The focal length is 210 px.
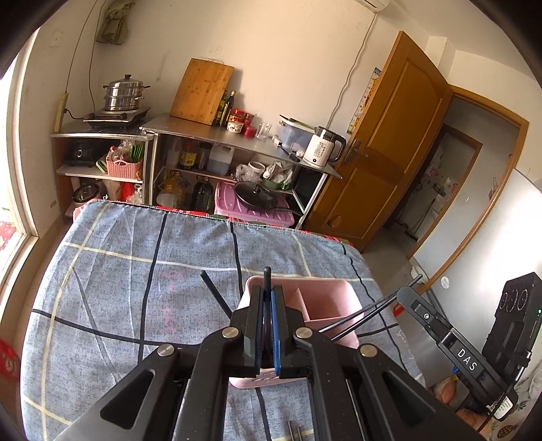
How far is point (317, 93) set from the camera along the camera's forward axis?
1238mm

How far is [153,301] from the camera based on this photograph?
28.0 centimetres

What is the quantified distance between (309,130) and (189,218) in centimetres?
106.3

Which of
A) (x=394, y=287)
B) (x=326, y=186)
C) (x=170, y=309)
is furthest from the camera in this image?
(x=394, y=287)

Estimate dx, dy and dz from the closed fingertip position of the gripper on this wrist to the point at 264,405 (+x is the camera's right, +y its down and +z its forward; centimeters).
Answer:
(-0.6, 19.8, 9.0)

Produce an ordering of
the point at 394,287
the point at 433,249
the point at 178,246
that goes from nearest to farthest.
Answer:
1. the point at 178,246
2. the point at 394,287
3. the point at 433,249

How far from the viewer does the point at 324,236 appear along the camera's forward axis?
0.63 metres

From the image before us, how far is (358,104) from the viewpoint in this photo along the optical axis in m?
1.33

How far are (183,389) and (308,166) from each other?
47.17 inches

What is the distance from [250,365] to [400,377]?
0.06m

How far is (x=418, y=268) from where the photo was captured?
2194 millimetres

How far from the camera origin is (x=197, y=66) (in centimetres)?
95.2

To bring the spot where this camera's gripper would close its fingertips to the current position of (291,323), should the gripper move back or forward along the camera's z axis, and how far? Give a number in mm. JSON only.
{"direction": "back", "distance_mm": 41}

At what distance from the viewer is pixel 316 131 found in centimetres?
108.4

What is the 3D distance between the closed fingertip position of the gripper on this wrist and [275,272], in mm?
299

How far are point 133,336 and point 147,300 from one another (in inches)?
2.59

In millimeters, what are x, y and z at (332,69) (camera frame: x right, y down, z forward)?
(472, -1240, 1114)

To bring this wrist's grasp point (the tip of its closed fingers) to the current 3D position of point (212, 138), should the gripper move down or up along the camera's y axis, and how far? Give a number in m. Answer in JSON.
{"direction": "up", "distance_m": 0.552}

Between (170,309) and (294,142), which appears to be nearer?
(170,309)

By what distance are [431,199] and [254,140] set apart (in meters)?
3.54

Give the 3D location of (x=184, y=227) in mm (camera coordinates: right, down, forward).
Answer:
(-185, -22, 430)

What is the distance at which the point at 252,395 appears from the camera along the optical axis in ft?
0.75

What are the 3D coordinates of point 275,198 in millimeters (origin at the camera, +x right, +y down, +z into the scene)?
(47, -265, 1391)

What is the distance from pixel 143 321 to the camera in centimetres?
25.0

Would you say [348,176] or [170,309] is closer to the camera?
[170,309]

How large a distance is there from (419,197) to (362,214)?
221.4cm

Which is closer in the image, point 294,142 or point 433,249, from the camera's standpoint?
point 294,142
